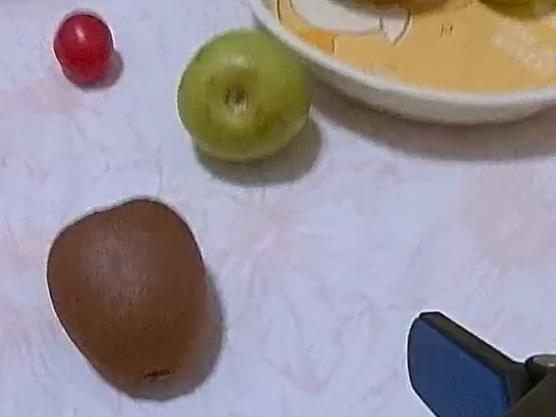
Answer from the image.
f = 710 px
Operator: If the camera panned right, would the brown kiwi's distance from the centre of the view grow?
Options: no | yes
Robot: yes
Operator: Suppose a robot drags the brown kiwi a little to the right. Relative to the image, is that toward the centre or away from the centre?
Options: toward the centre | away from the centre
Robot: toward the centre
